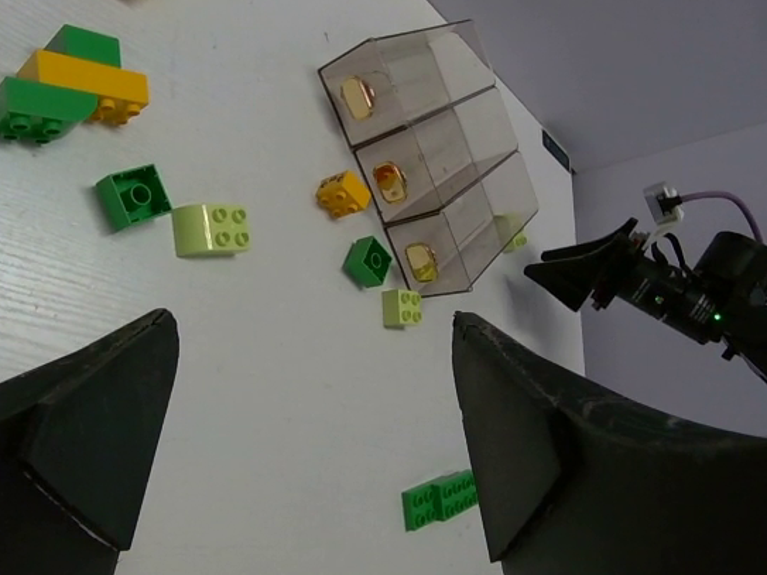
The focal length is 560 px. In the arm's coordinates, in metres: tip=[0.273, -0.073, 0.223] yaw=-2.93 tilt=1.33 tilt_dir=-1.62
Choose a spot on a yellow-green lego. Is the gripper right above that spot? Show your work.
Yellow-green lego: at (206, 228)
Where the gripper would land: (21, 381)
Offset right in the picture ≈ 0.087 m
Offset up in the picture ≈ 0.106 m
Picture right, in the arm's axes = (cos(yaw), sin(yaw)) = (cos(-2.93), sin(-2.93)) = (-0.978, -0.210)
Picture up, in the arm's axes = (-sin(yaw), cos(yaw)) = (0.210, -0.978)
Move = offset right · picture right + offset up · picture up = 0.087 · (-0.978, -0.210) + 0.106 · (0.210, -0.978) = (-0.063, -0.122) m
Goal = tip + move = (0.273, -0.073) + (-0.063, -0.122) = (0.210, -0.195) m
Length of the move = √((-0.063)² + (-0.122)²) = 0.137 m
Lined up (within 0.02 m)? 0.137 ≥ 0.02, so no
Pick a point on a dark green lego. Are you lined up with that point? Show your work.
Dark green lego: at (134, 198)
Where the gripper would land: (21, 381)
Offset right in the picture ≈ 0.041 m
Offset up in the picture ≈ 0.115 m
Picture right, in the arm's axes = (cos(yaw), sin(yaw)) = (cos(-2.93), sin(-2.93)) = (-0.978, -0.210)
Picture up, in the arm's axes = (-sin(yaw), cos(yaw)) = (0.210, -0.978)
Move = offset right · picture right + offset up · picture up = 0.041 · (-0.978, -0.210) + 0.115 · (0.210, -0.978) = (-0.016, -0.121) m
Goal = tip + move = (0.273, -0.073) + (-0.016, -0.121) = (0.257, -0.194) m
Length of the move = √((-0.016)² + (-0.121)²) = 0.122 m
Lined up (within 0.02 m)? 0.122 ≥ 0.02, so no
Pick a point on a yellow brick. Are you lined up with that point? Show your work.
Yellow brick: at (122, 89)
Where the gripper would land: (21, 381)
Offset right in the picture ≈ 0.011 m
Offset up in the picture ≈ 0.166 m
Picture right, in the arm's axes = (cos(yaw), sin(yaw)) = (cos(-2.93), sin(-2.93)) = (-0.978, -0.210)
Picture up, in the arm's axes = (-sin(yaw), cos(yaw)) = (0.210, -0.978)
Move = offset right · picture right + offset up · picture up = 0.011 · (-0.978, -0.210) + 0.166 · (0.210, -0.978) = (0.024, -0.165) m
Goal = tip + move = (0.273, -0.073) + (0.024, -0.165) = (0.297, -0.238) m
Length of the move = √(0.024² + (-0.165)²) = 0.167 m
Lined up (within 0.02 m)? 0.167 ≥ 0.02, so no
